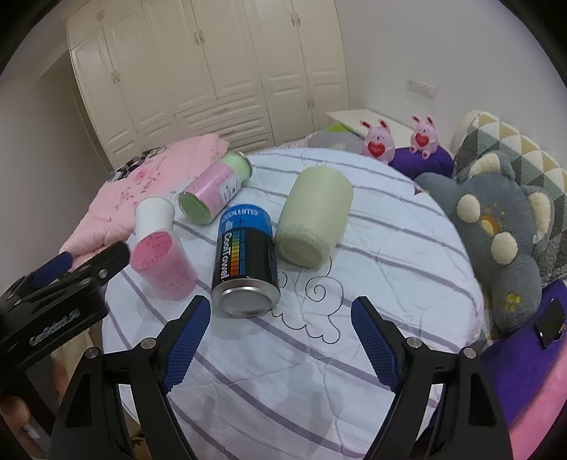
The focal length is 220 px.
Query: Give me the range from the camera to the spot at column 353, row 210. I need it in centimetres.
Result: 29.4 centimetres
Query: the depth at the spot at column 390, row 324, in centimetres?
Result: 8.2 centimetres
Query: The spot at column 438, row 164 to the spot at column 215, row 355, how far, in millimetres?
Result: 884 millimetres
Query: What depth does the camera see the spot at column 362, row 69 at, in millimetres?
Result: 1254 millimetres
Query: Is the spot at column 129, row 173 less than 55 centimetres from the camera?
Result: no
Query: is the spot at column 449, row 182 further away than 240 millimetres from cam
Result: yes
